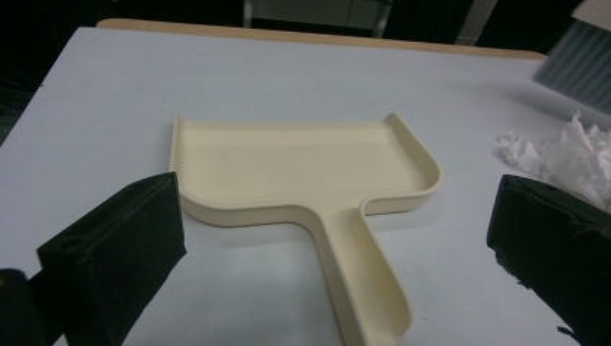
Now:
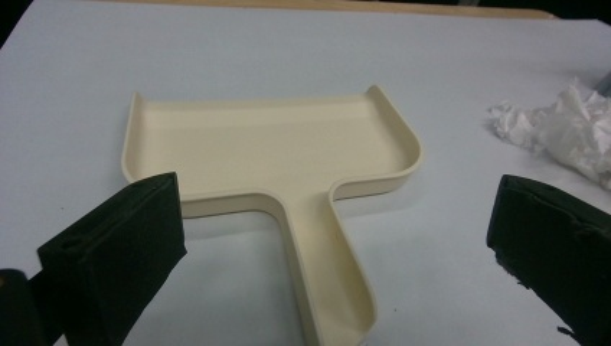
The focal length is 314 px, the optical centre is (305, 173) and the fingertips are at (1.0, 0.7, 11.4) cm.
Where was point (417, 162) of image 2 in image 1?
[437, 182]
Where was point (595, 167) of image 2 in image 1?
[601, 194]
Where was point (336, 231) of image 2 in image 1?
[369, 242]
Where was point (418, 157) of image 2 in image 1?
[438, 179]
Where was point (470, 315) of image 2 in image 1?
[494, 325]
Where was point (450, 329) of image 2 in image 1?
[476, 338]
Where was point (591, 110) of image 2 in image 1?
[593, 141]
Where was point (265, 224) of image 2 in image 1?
[300, 235]
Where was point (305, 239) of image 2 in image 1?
[341, 248]
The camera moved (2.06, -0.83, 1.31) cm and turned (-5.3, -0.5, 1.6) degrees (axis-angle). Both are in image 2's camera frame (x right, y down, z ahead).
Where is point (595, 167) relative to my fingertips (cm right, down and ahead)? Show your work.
In image 1: (601, 194)
Lens distortion: small
Without the rotation = (601, 194) rotated by (5.3, 0.5, -1.6) degrees = (606, 157)
Parallax in x = 606 - 595 = 11 px
Pixels from centre = 606 - 305 = 301 px
Depth = (focal length * move right - pixels from centre * move ahead) / parallax = (314 * 2.06 - 301 * 1.31) / 11 = (646.84 - 394.31) / 11 = 252.53 / 11 = 23.0 cm
Right of the camera: about 21.5 cm
Down from the camera: about -0.4 cm
Offset = (right, down, depth) - fingertips = (21.5, -0.4, 23.0) - (1.0, 0.7, 11.4) = (20.5, -1.1, 11.6) cm
Between the fingers? no
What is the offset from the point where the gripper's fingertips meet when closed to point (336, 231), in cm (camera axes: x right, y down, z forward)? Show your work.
In image 1: (369, 242)
Lens distortion: small
Without the rotation = (369, 242) rotated by (5.3, 0.5, -1.6) degrees = (372, 210)
Parallax in x = 372 - 336 = 36 px
Pixels from centre = 372 - 305 = 67 px
Depth = (focal length * move right - pixels from centre * move ahead) / parallax = (314 * 2.06 - 67 * 1.31) / 36 = (646.84 - 87.77) / 36 = 559.07 / 36 = 15.5 cm
Right of the camera = (x - centre x) * depth / focal length = (336 - 305) * 15.5 / 314 = 1.5 cm
Down from the camera = (y - centre y) * depth / focal length = (231 - 173) * 15.5 / 314 = 2.9 cm
Offset = (right, down, depth) - fingertips = (1.5, 2.9, 15.5) - (1.0, 0.7, 11.4) = (0.5, 2.2, 4.1) cm
Between the fingers? no
